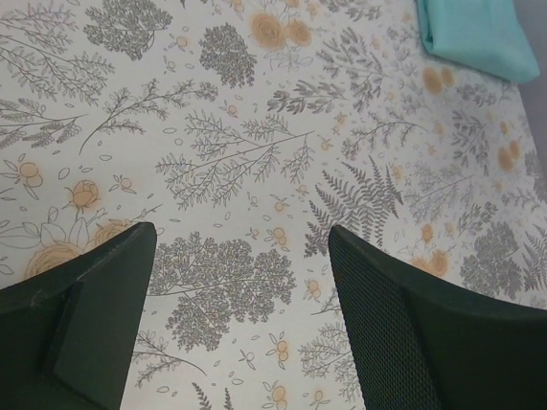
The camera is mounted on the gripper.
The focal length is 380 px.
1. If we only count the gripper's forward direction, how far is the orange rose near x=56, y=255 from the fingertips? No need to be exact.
Roughly 4 cm ahead of the tips.
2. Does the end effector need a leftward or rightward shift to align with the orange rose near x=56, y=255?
The answer is left.
